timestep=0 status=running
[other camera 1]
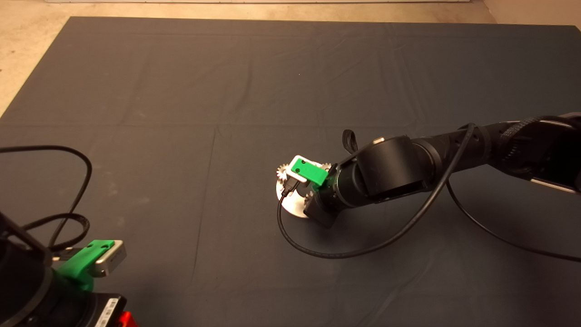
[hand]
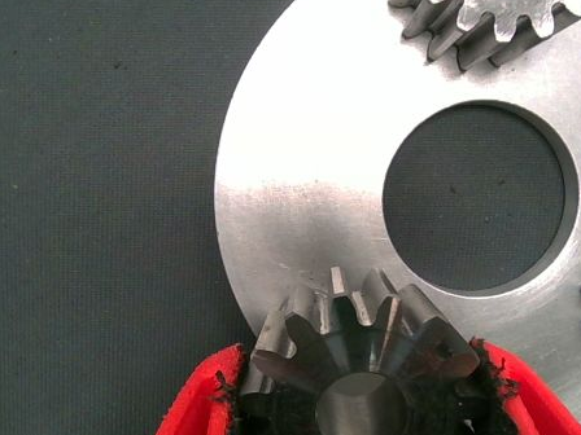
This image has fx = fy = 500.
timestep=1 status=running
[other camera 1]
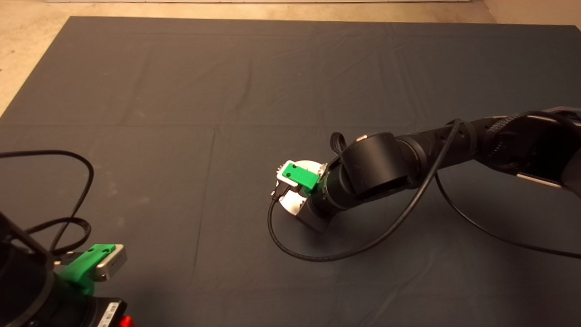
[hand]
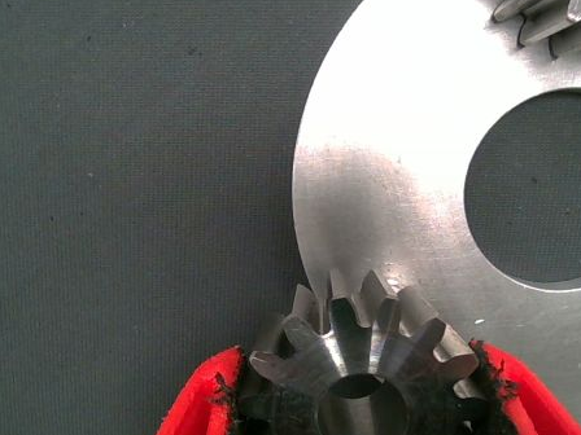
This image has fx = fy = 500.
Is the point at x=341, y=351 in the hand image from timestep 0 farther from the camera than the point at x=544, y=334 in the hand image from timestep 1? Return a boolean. False
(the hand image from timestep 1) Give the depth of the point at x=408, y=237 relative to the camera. 5.1 in.
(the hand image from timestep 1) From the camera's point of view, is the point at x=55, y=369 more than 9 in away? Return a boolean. False
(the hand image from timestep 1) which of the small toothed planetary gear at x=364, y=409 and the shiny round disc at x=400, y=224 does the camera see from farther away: The shiny round disc.
